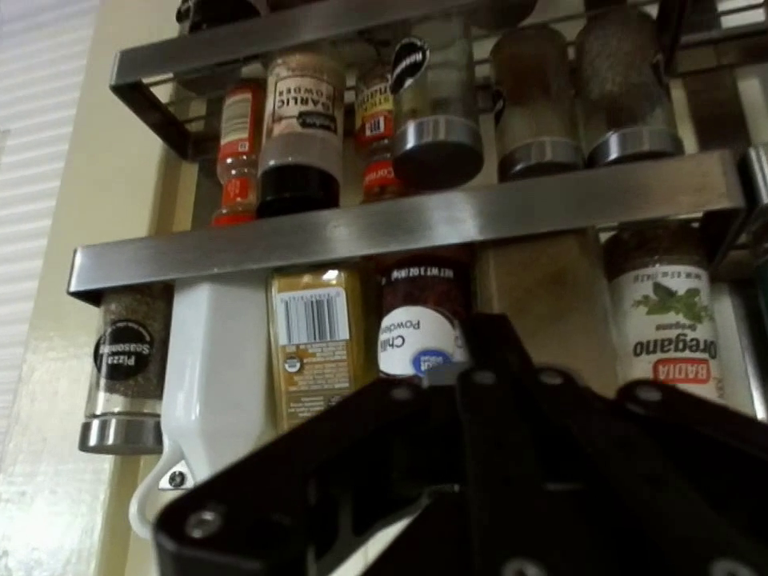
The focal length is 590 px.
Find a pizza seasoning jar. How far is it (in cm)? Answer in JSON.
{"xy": [121, 429], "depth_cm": 27.8}
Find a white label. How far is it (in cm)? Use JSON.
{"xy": [661, 293], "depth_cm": 24.3}
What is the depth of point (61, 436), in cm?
34.7
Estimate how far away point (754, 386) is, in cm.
26.3
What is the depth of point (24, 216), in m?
0.57
